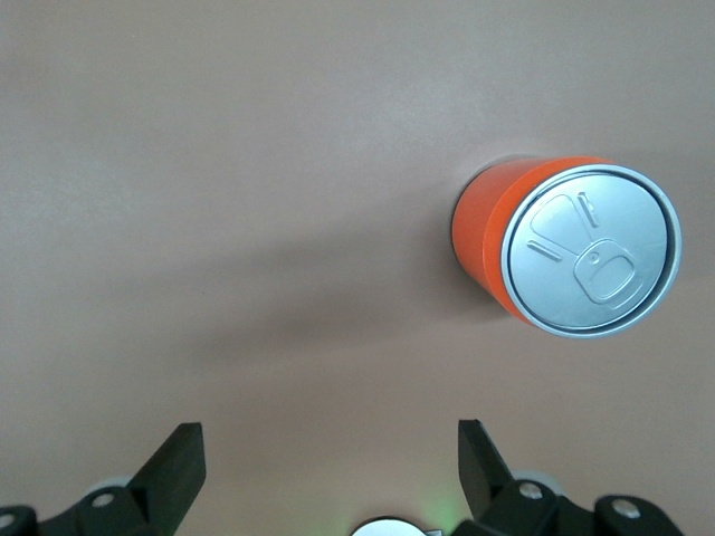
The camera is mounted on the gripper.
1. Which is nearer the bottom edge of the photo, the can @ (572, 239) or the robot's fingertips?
The robot's fingertips are nearer the bottom of the photo than the can @ (572, 239).
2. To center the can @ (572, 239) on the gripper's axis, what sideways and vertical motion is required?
You'd move 8.2 in to the right and 2.4 in up.
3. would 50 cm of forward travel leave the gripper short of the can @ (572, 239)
No
